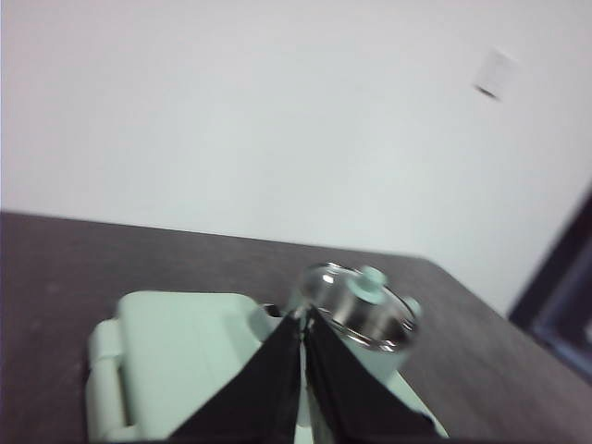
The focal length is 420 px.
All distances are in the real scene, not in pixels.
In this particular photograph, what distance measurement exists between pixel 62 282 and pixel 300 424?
38.2 cm

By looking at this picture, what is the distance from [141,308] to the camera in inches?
17.43

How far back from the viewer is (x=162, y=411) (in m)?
0.34

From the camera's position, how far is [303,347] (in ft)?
0.35

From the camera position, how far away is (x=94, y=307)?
0.55 m

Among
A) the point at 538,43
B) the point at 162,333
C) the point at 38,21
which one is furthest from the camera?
the point at 538,43

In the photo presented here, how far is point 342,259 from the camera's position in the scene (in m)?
0.97

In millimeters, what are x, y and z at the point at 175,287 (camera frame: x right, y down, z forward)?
(-196, 99, 648)

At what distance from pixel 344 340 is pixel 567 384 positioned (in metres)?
0.65

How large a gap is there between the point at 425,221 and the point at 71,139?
2.781 feet

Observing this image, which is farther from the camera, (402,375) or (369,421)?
(402,375)

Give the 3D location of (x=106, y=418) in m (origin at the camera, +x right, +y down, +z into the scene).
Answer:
(-0.157, 0.157, 0.338)

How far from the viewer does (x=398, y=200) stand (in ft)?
3.44

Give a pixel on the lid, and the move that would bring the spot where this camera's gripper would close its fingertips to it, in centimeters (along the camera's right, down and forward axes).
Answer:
[361,297], offset (6.7, 5.8, 36.8)

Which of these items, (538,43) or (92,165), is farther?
(538,43)

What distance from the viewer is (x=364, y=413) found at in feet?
0.23

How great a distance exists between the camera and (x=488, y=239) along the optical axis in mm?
1317

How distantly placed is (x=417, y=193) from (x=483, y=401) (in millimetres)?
531
